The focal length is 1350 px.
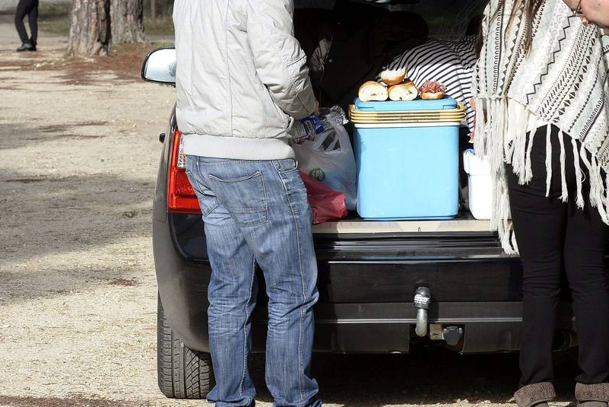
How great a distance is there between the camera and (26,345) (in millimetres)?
5904

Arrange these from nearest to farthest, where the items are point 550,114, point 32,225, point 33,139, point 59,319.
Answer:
point 550,114 → point 59,319 → point 32,225 → point 33,139

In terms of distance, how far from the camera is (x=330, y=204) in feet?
15.5

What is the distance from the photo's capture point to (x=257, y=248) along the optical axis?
14.3 feet

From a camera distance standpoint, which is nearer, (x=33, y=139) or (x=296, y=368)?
(x=296, y=368)

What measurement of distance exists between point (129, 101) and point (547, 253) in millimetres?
12702

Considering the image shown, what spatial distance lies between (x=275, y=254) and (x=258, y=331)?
1.19 feet

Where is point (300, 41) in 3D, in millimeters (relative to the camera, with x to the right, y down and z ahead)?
(-16, -676, 5626)

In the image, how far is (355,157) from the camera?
5.11m

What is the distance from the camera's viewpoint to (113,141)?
510 inches

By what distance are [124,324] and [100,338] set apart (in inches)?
10.1

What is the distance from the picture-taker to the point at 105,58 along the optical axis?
895 inches

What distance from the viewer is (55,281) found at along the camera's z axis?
713 cm

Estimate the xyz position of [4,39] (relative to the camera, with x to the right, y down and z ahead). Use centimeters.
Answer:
(-683, -374, 3070)

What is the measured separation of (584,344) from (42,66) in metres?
18.7

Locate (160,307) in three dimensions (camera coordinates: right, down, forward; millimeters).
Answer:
(-523, 379, 4941)

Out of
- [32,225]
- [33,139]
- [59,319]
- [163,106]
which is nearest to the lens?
[59,319]

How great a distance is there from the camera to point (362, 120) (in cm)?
487

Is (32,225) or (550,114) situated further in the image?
(32,225)

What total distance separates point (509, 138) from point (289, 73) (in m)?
0.76

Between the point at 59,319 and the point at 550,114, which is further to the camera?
the point at 59,319

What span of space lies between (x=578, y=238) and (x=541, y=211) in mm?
152

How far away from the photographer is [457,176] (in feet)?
15.9
